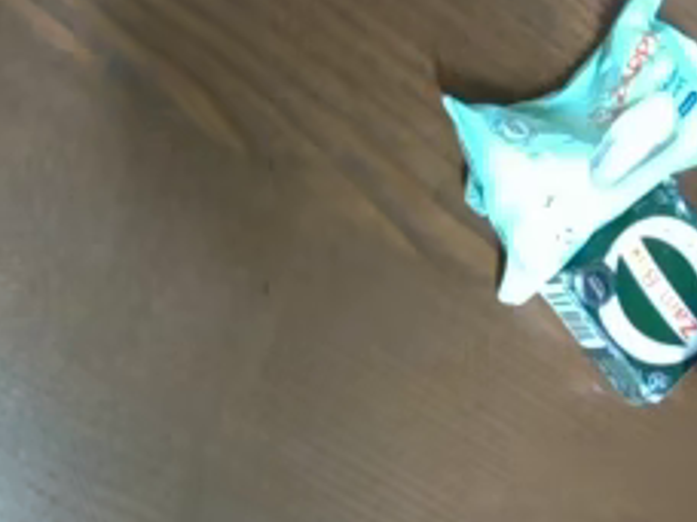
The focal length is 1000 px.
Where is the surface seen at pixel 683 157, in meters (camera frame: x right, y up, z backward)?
(0.123, 0.038, -0.381)

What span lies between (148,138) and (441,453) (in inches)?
6.34

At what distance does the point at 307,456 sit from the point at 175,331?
67 mm

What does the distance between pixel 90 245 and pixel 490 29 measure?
6.91 inches

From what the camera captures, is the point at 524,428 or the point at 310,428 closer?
the point at 310,428

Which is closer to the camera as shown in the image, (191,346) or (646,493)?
(191,346)

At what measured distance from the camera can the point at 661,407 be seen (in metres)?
0.411

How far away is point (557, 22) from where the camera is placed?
15.90 inches

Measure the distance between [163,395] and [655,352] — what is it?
0.608ft

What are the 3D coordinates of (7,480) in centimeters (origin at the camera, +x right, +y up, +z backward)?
(-11.8, -7.6, -33.1)

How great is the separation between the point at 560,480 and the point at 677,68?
0.163 meters

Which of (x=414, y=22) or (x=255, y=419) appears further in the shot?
(x=414, y=22)

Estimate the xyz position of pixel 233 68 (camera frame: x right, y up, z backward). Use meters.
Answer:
(-0.042, 0.070, -0.362)

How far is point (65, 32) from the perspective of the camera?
0.345 m

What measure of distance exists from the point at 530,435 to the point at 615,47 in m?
0.152

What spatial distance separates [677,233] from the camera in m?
0.389

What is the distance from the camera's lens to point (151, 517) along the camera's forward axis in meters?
0.346

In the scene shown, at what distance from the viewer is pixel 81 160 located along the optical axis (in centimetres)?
34.4

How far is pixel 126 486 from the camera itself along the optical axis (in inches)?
13.53

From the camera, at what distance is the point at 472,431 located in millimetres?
385

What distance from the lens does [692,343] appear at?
388 millimetres
